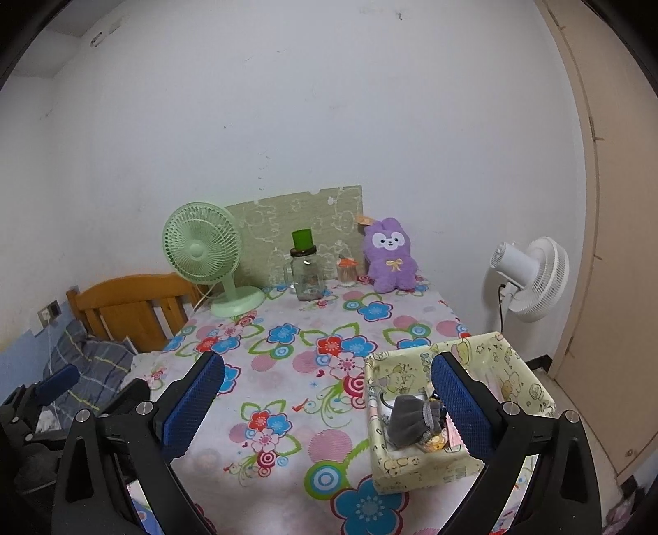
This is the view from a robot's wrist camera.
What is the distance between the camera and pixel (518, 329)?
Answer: 91.3 centimeters.
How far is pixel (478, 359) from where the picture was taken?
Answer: 29.7 centimeters.
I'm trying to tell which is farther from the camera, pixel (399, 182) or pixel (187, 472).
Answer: Pixel (399, 182).
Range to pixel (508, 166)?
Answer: 65.6 centimeters.
